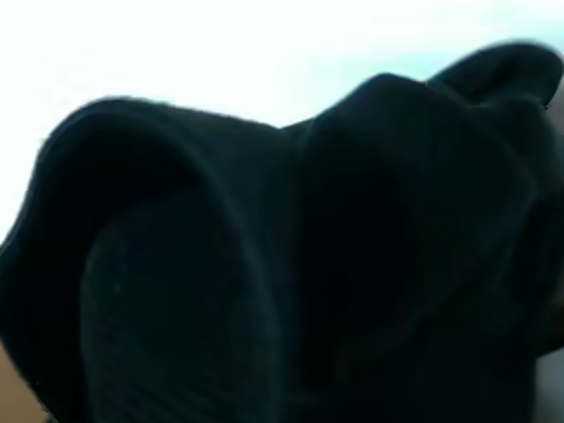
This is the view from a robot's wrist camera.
Operator: Which lies at a shorter distance from the camera: the spot at (25, 47) or the spot at (530, 9)?
Robot: The spot at (530, 9).
Operator: How far into the scene is the spot at (356, 32), counting from the camera?
Robot: ~8.3 inches.
Operator: How far off is the spot at (113, 58) from whoever took this picture?
Robot: ~9.4 inches.
